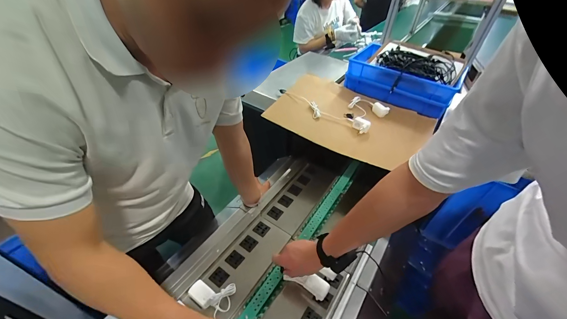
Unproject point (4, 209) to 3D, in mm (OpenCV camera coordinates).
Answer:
(-328, 58, 292)

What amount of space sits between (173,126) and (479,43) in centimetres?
142.8

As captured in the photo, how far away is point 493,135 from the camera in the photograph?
29.3cm

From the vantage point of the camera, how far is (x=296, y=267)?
58.8cm

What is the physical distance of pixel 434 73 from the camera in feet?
3.22

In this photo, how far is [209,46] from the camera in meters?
0.39

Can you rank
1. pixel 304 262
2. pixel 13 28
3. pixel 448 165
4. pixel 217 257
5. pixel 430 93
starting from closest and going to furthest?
1. pixel 13 28
2. pixel 448 165
3. pixel 304 262
4. pixel 217 257
5. pixel 430 93

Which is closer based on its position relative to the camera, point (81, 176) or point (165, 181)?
point (81, 176)

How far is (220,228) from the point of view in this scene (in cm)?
79.6

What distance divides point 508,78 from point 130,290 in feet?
1.96

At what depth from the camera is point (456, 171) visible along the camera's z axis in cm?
32.9

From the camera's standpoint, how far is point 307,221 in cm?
79.9

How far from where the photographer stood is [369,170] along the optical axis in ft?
3.12

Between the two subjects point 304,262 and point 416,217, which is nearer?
point 416,217

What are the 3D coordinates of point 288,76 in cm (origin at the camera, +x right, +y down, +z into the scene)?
(2.5, -38.2, 114.6)

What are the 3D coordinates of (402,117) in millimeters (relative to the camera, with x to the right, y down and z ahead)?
(472, -165, 988)

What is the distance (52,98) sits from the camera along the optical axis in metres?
0.28

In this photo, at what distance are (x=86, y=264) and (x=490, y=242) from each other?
724mm

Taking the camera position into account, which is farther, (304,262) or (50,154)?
(304,262)

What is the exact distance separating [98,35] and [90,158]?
16.1cm

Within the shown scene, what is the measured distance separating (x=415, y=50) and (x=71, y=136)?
1240mm

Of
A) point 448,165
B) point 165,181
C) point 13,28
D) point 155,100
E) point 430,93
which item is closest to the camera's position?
point 13,28

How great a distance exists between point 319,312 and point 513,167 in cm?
51.7
